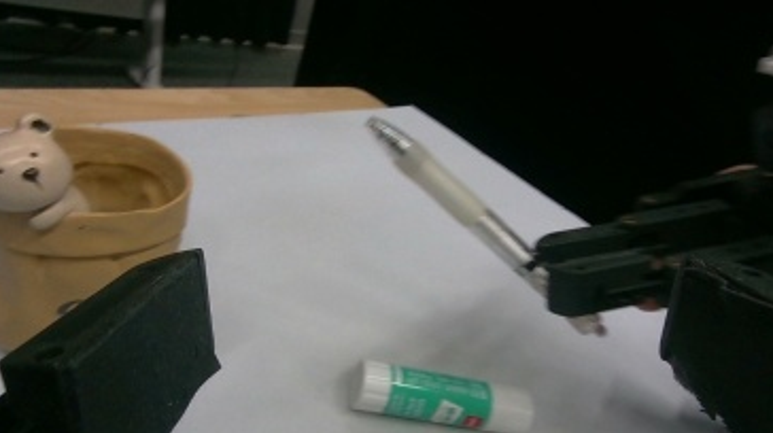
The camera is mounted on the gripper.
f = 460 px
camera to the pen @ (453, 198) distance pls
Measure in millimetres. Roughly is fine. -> 166 mm
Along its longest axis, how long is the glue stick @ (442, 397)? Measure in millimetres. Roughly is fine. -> 98 mm
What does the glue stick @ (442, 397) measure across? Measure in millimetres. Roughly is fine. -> 25 mm
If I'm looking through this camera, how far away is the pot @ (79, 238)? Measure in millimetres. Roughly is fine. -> 169 mm
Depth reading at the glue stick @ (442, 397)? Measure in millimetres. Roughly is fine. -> 232 mm
